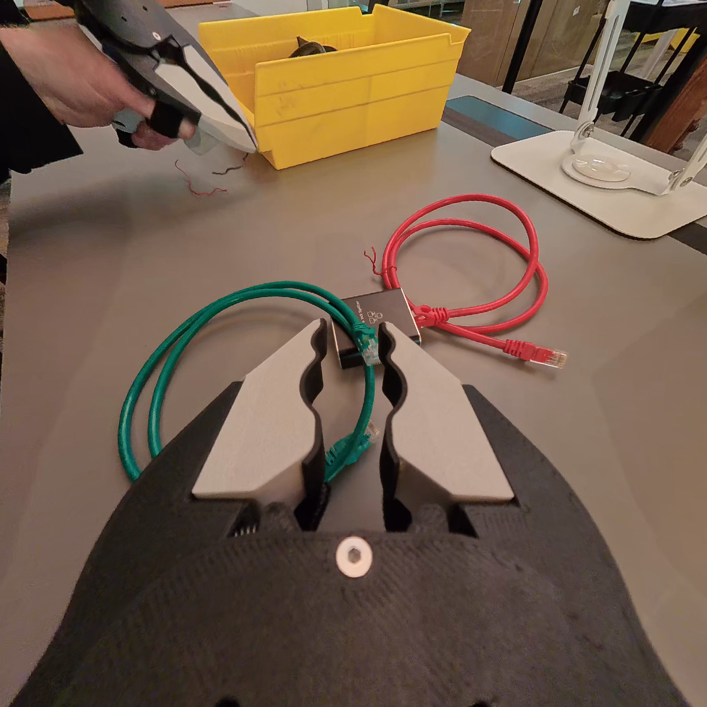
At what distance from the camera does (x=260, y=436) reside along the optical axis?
76 millimetres

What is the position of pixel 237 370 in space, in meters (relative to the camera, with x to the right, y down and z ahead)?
(-0.084, 0.013, 0.215)

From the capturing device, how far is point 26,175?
0.370 meters

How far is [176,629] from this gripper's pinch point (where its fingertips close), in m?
0.126

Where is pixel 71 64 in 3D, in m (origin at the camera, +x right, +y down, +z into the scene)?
(-0.229, -0.235, 0.241)

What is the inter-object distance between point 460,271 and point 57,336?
0.337 metres

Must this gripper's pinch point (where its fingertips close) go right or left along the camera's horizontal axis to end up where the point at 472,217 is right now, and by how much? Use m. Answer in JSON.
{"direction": "right", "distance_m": 0.129}

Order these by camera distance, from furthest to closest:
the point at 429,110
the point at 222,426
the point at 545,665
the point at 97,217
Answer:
the point at 429,110 → the point at 97,217 → the point at 222,426 → the point at 545,665

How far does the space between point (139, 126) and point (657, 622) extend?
0.534 m

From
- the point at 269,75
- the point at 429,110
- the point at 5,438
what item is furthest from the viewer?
the point at 429,110

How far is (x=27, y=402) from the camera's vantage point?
20.0cm

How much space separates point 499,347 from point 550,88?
3763mm

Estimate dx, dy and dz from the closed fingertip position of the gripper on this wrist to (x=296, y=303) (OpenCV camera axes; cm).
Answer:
(-4.9, -2.7, 9.9)

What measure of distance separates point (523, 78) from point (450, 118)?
343.4 cm

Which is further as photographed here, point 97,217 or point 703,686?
point 97,217

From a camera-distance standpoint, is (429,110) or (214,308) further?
(429,110)

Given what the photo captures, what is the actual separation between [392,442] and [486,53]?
376.4cm

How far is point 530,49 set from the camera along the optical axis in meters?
2.570

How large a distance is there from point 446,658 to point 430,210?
0.303m

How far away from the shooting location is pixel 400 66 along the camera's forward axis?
1.160ft

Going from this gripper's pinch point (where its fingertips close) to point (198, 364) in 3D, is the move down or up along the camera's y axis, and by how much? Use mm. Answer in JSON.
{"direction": "down", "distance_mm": 23}

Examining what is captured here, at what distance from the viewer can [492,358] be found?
221 mm

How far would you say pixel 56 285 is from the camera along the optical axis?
0.263 metres

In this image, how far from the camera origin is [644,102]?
1423 millimetres

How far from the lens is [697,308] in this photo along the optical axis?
0.246 metres

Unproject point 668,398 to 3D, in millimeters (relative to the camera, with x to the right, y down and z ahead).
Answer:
(214, 31, 201)

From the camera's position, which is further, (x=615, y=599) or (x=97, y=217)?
(x=97, y=217)
